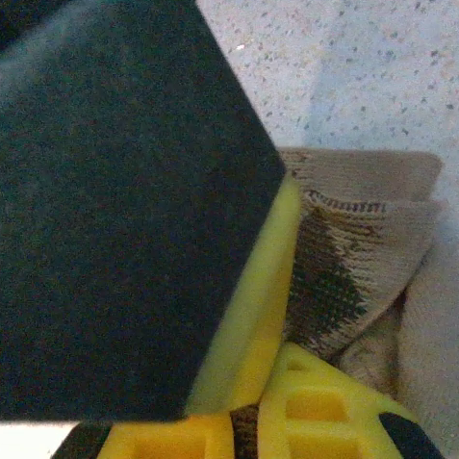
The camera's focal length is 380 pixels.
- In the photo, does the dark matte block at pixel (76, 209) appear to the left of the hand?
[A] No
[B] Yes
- [B] Yes
